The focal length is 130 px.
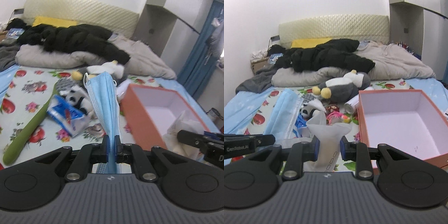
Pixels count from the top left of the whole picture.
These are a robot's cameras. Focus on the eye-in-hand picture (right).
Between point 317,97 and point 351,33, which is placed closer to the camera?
point 317,97

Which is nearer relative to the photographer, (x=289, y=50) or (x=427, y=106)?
(x=427, y=106)

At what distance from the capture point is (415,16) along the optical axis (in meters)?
1.306

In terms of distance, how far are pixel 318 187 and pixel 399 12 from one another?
95.91 inches

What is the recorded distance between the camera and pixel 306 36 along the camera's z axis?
1741 millimetres

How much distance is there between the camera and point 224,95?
114.0 centimetres

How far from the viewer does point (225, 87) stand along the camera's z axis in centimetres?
113.7

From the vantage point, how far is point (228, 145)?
0.091 meters

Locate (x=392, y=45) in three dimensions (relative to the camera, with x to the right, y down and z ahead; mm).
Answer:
(642, -723, 1179)

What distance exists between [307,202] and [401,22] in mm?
2443

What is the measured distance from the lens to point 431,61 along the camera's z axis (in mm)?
1556

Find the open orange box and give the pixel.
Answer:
[404, 120]

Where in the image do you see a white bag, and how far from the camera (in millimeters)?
[329, 136], 147 millimeters

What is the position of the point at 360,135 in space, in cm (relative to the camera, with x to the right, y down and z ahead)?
(8.9, 8.5, 44.8)

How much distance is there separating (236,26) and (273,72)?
1.161 meters

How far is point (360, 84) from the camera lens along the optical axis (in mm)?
643

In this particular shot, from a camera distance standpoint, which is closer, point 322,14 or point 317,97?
point 317,97

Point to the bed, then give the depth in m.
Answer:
[240, 106], 0.689 m

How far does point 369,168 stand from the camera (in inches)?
2.73

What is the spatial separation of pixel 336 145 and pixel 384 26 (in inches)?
86.45
